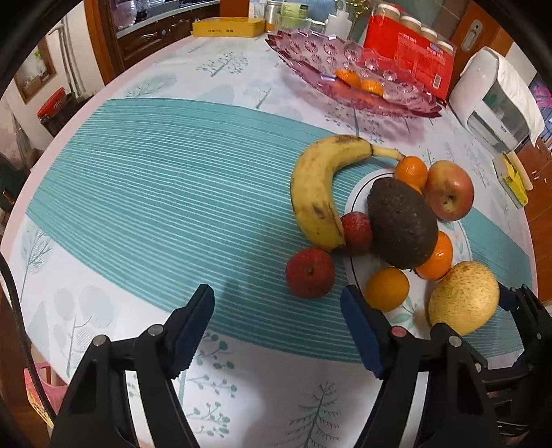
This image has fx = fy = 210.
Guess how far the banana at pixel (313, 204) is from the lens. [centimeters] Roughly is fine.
Around 14 cm.
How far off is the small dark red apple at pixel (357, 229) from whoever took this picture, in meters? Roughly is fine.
0.14 m, roughly.
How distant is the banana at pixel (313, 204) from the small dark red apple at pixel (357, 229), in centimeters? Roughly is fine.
Somewhere around 4 cm.
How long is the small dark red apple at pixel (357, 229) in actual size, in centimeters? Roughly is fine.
It measures roughly 3 cm.
